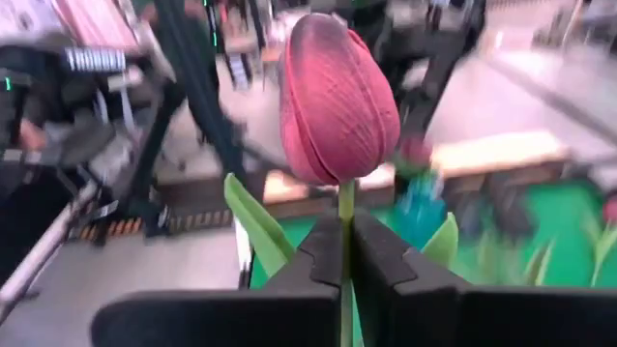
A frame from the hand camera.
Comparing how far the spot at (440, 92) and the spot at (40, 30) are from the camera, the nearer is the spot at (440, 92).
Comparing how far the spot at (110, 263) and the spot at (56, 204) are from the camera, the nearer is the spot at (110, 263).
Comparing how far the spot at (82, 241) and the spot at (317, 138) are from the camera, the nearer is the spot at (317, 138).
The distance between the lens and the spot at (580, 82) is 2.5 metres.
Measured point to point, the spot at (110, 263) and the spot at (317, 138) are 2.2 metres apart.
